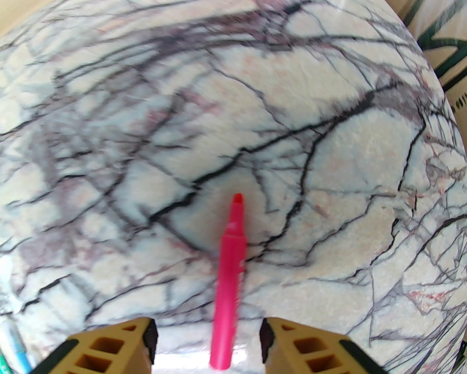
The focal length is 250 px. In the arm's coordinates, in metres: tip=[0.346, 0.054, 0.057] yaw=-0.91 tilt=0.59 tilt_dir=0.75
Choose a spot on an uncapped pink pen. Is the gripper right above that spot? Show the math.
Uncapped pink pen: at (231, 274)
Spot straight below the gripper: (218, 281)
Error right in the picture ≈ 0.008 m
Error up in the picture ≈ 0.005 m
Picture right, in the arm's axes = (cos(yaw), sin(yaw)) = (cos(-0.91), sin(-0.91)) = (0.614, -0.790)
Picture up, in the arm's axes = (-sin(yaw), cos(yaw)) = (0.790, 0.614)
Move = error right * picture right + error up * picture up = 0.008 * (0.614, -0.790) + 0.005 * (0.790, 0.614) = (0.009, -0.003) m
New position = tip + move = (0.346, 0.054) + (0.009, -0.003) = (0.355, 0.051) m
Distance to move = sqrt(0.009^2 + (-0.003)^2) = 0.009 m
Lined up (within 0.02 m)? 0.009 < 0.02, so yes
